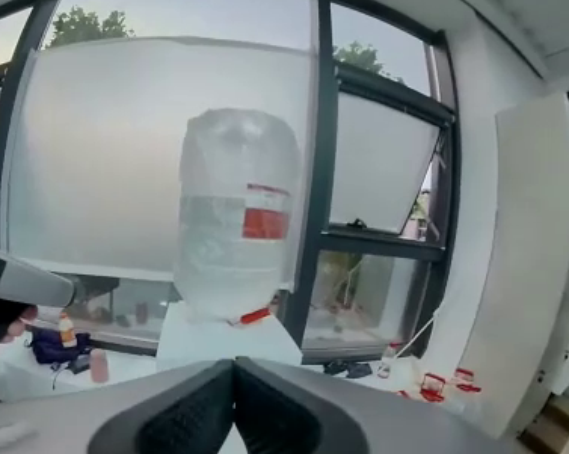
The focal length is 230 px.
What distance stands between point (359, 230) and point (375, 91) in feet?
2.475

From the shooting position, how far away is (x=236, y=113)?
0.411m

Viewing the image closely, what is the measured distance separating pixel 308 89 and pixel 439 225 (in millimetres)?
1099

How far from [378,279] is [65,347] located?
1740 mm

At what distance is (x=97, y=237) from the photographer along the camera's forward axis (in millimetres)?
853

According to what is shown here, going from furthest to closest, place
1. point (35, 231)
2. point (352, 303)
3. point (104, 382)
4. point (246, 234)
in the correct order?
point (352, 303)
point (35, 231)
point (104, 382)
point (246, 234)

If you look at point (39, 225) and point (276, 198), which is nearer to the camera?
point (276, 198)

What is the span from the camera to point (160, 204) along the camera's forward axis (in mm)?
932

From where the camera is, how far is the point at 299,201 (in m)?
1.083

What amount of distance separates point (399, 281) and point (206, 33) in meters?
1.812

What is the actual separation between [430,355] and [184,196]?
5.124ft

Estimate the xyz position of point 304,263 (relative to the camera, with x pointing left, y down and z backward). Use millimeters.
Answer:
(-94, 168, -1069)

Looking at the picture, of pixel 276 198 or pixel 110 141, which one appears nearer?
pixel 276 198

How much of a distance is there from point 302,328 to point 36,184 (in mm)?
1591

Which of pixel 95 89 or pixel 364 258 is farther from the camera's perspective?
pixel 364 258

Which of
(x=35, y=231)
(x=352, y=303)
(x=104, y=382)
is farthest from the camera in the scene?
(x=352, y=303)

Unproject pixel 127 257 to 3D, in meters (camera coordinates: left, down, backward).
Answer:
(0.733, 0.136, -0.899)

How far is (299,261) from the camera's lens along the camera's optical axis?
3.522 ft

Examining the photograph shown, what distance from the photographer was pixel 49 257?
30.50 inches

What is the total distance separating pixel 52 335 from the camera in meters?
0.634

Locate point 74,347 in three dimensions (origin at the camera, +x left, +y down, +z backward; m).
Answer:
(0.941, 0.557, -0.677)

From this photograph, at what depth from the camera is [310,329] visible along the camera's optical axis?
50.01 inches

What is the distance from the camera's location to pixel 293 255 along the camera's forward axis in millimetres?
1093
